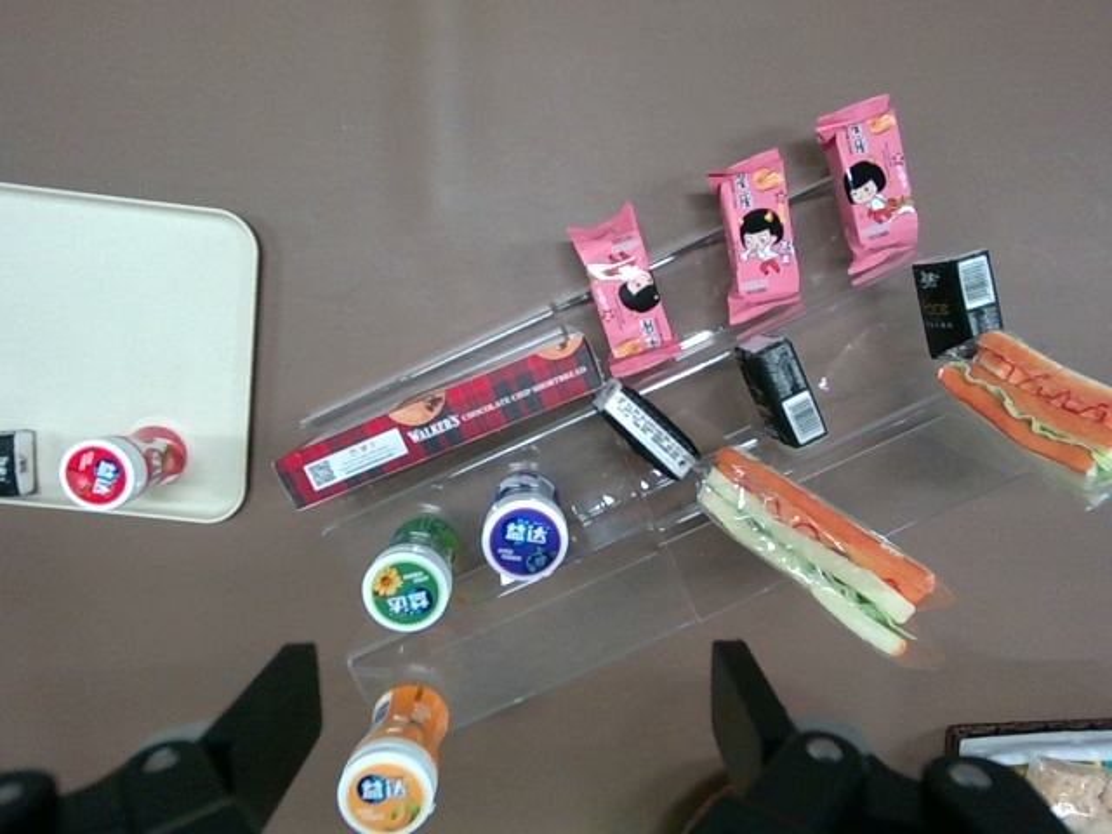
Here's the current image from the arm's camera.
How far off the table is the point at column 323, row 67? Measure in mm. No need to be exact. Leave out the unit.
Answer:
0
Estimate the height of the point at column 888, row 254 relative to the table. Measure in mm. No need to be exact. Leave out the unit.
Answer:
53
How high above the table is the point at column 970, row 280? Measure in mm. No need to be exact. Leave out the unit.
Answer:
143
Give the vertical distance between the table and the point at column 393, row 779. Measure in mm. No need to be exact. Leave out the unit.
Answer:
232
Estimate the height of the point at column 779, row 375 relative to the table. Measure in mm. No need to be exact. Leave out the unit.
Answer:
143
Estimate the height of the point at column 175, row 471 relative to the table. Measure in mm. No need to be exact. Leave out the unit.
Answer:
17
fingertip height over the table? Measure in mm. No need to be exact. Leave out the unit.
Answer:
431
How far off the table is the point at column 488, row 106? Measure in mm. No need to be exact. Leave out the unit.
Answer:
0
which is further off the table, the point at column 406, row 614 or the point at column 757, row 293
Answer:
point at column 406, row 614
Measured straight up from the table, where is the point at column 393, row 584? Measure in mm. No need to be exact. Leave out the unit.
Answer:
169
